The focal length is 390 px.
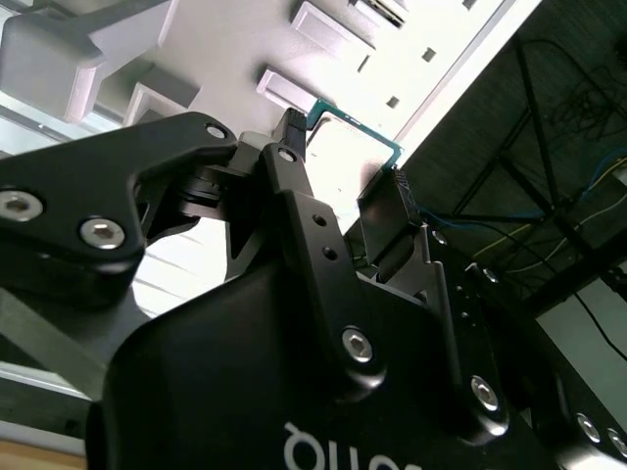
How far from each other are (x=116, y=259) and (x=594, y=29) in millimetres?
1375

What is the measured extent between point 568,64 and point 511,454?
1.33 m

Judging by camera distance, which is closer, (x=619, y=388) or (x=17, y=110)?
(x=17, y=110)

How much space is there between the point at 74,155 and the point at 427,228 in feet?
0.33

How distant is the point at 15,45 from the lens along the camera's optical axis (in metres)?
0.13

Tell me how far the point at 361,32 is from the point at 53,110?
193 mm

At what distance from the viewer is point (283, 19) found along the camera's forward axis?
9.85 inches

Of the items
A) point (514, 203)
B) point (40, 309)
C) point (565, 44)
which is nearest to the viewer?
point (40, 309)

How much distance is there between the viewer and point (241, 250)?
11.1 cm

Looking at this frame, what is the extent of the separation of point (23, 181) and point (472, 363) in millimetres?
91

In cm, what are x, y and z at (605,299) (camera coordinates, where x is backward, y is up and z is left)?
(-108.8, -18.6, -83.6)

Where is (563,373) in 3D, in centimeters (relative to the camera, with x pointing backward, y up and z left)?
(-10.0, -3.6, -6.6)

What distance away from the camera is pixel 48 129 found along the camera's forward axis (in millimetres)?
297

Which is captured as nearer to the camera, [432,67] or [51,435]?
[432,67]

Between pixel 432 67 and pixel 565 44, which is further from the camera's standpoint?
pixel 565 44

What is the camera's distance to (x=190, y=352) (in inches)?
2.37

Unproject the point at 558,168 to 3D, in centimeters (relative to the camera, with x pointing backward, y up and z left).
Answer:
(-127.3, 21.4, -81.9)

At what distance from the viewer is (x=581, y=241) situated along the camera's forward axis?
1019 millimetres

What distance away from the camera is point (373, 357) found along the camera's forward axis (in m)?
0.07

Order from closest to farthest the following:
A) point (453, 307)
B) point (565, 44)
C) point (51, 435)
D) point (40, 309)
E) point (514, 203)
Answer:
point (40, 309) → point (453, 307) → point (51, 435) → point (565, 44) → point (514, 203)

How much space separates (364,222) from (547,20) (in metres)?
1.19

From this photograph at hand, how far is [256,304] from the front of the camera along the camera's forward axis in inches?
2.91

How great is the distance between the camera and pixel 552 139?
121.3cm
